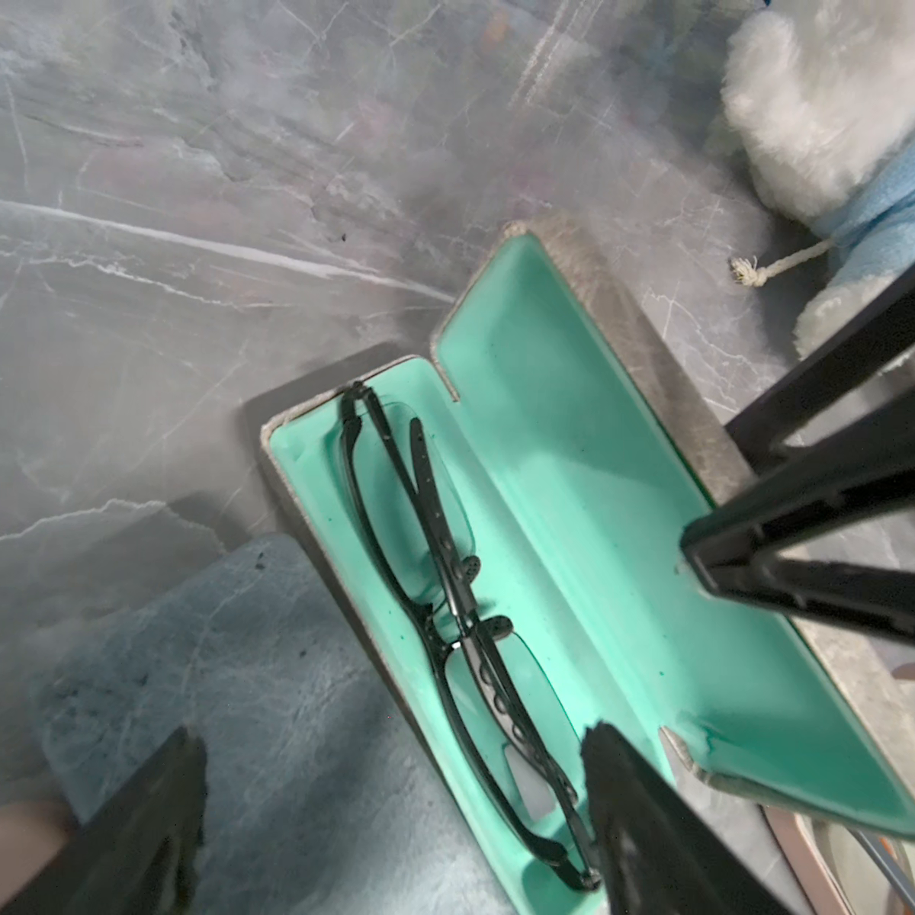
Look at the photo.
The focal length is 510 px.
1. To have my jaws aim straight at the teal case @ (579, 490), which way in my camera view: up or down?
Up.
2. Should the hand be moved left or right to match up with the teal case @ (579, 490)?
Right.
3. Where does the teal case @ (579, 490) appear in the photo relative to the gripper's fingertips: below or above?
Above.
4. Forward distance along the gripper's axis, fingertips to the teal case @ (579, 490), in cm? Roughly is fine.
Roughly 7 cm.
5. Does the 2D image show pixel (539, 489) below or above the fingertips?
Above.
